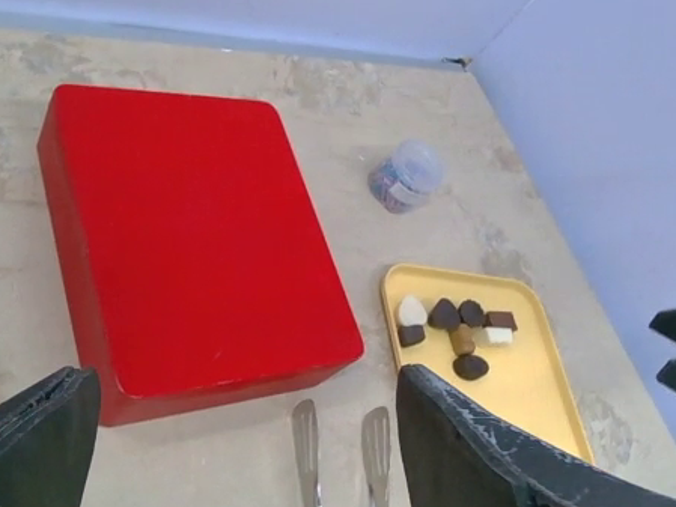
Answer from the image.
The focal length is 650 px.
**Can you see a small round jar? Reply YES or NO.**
YES

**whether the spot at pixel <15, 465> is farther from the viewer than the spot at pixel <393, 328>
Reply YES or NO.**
NO

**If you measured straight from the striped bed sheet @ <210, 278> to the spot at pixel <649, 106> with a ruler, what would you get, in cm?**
I don't see any striped bed sheet in this image.

